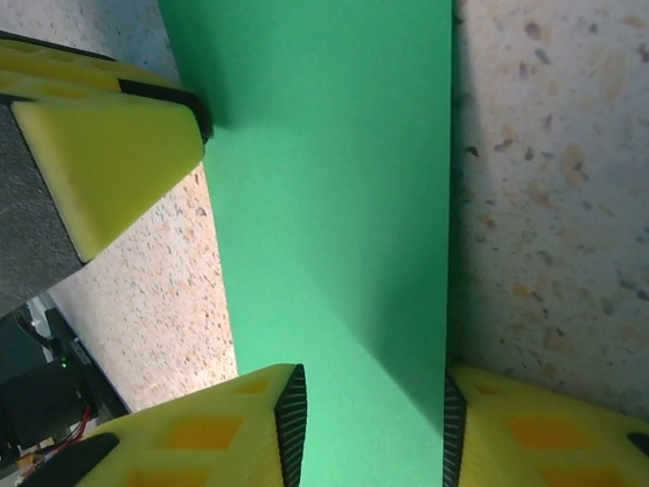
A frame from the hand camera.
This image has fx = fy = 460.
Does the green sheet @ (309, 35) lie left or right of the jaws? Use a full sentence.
Relative to the gripper, the green sheet @ (309, 35) is on the left.
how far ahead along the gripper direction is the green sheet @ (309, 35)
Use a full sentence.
Looking down the gripper's axis, the fingertips are behind the green sheet @ (309, 35) by 0.033 metres.
